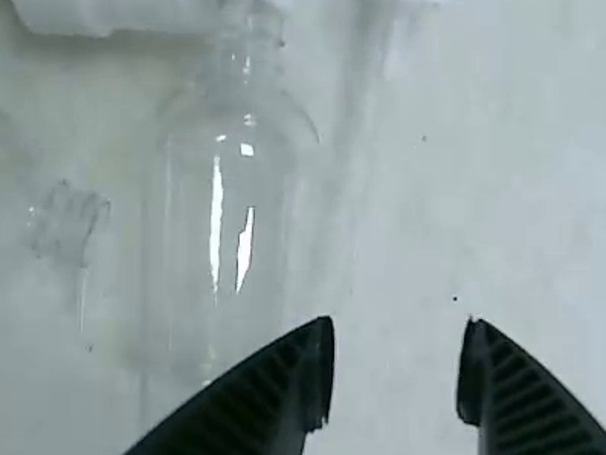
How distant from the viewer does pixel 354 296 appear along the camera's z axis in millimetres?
201

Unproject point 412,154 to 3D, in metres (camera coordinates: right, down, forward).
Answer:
(0.030, -0.020, 0.188)

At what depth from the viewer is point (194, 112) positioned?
192 millimetres

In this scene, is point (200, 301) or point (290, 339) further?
point (200, 301)

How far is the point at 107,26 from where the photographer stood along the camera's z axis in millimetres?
185

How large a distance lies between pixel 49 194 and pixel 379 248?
0.093 meters

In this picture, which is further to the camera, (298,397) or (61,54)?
(61,54)

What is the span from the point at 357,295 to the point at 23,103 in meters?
0.104

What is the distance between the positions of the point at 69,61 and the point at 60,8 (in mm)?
15

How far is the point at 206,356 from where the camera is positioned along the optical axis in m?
0.211

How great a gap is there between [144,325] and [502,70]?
126 millimetres

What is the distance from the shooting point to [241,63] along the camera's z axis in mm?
187

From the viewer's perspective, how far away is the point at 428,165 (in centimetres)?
18.9

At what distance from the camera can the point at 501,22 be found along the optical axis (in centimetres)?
17.7

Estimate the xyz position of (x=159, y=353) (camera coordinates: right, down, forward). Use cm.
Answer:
(-4.3, 3.8, 21.2)

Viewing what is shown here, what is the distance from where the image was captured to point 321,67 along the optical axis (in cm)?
18.5

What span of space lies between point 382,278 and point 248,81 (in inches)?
2.60

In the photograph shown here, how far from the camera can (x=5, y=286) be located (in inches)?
8.27

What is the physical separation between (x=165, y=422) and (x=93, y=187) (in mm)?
108

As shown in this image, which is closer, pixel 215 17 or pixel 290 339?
pixel 290 339

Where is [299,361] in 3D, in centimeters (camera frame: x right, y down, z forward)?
(-0.1, 2.5, 12.6)
